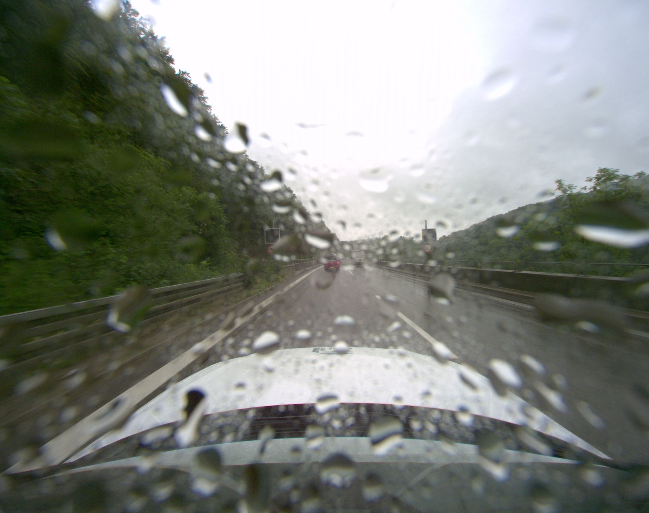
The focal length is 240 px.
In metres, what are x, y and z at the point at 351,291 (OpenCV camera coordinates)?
(1.01, 1.59, 10.70)

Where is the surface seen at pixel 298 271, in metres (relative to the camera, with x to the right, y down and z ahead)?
(-2.33, 1.20, 18.18)

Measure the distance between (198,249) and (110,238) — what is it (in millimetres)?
6157

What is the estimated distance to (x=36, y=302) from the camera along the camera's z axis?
4.38 metres

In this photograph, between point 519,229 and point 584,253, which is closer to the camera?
point 584,253

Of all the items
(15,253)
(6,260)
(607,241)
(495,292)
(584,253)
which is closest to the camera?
(6,260)

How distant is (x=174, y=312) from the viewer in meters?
5.47

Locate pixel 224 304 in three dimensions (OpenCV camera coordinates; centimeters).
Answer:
(-324, 153, 755)

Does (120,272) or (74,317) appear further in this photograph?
(120,272)

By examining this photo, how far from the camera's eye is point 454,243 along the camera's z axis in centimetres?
1853

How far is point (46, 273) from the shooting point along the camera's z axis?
4529 mm

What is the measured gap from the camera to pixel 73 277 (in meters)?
5.74

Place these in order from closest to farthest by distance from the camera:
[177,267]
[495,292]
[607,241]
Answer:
[177,267]
[495,292]
[607,241]

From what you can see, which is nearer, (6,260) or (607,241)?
(6,260)

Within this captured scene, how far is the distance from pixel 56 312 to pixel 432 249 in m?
19.9

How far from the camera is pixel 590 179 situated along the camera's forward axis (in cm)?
1355

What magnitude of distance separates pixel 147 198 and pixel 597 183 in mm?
21560

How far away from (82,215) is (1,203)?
4.76 feet

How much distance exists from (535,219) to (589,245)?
3074mm

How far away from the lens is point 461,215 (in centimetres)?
1819

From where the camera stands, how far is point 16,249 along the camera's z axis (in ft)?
17.5

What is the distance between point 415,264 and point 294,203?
1058 centimetres

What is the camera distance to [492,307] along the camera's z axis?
7103 millimetres
